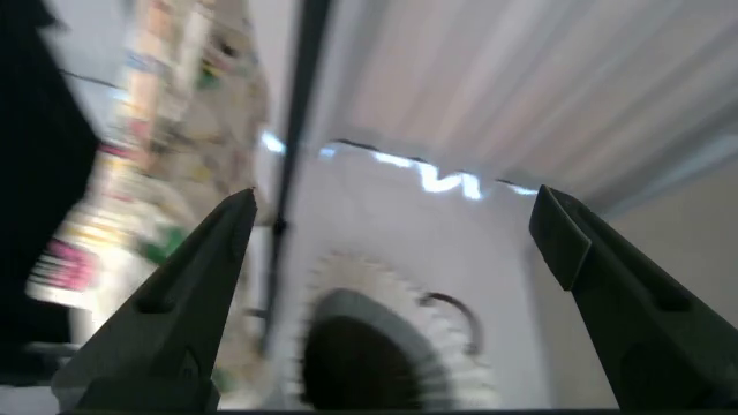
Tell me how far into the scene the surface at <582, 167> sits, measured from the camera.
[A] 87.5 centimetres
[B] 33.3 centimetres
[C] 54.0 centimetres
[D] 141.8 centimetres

[D] 141.8 centimetres

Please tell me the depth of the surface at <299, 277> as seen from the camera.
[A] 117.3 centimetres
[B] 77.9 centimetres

[A] 117.3 centimetres

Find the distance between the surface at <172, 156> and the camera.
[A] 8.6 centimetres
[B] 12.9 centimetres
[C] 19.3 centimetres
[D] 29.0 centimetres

[C] 19.3 centimetres

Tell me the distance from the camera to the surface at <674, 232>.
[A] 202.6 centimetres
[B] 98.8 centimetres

[B] 98.8 centimetres

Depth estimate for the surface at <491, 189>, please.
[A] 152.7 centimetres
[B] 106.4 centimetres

[A] 152.7 centimetres

